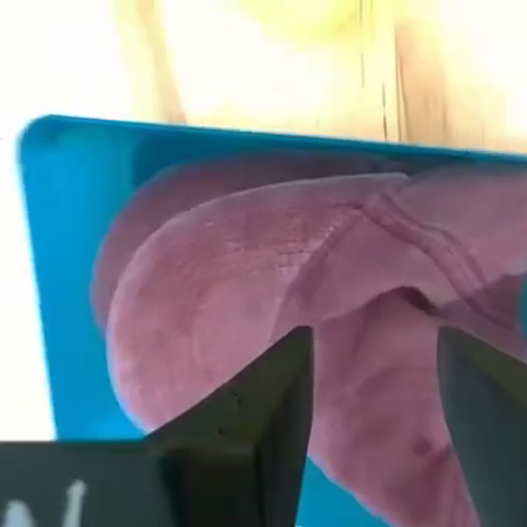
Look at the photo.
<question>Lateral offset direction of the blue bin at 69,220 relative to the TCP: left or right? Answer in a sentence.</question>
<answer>For alignment with the blue bin at 69,220, the direction of travel is left.</answer>
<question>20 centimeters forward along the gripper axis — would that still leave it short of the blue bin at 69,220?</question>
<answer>No.</answer>
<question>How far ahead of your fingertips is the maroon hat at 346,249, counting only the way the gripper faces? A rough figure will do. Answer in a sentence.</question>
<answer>The forward offset of the maroon hat at 346,249 from the gripper's fingertips along the approach axis is 0.09 meters.</answer>
